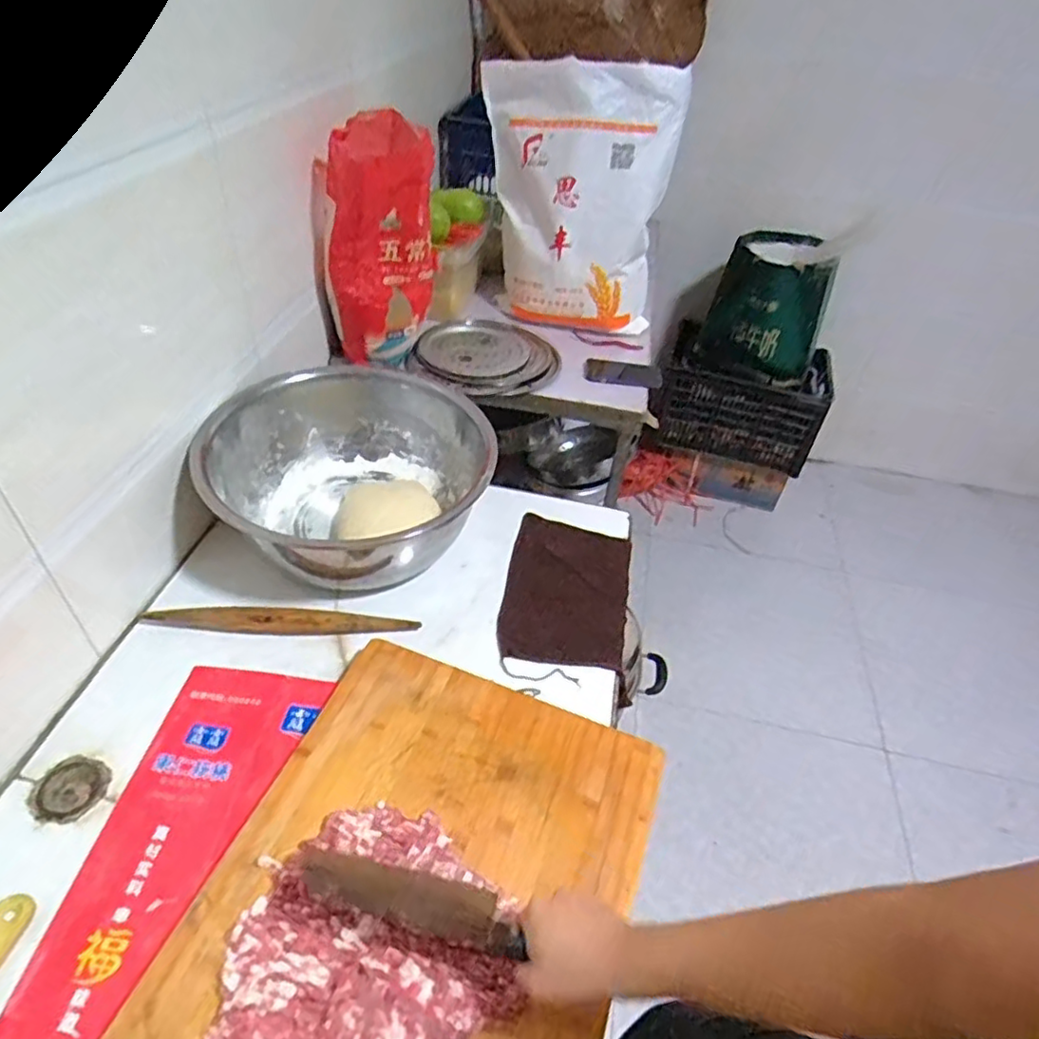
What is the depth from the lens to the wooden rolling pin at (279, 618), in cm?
82.4
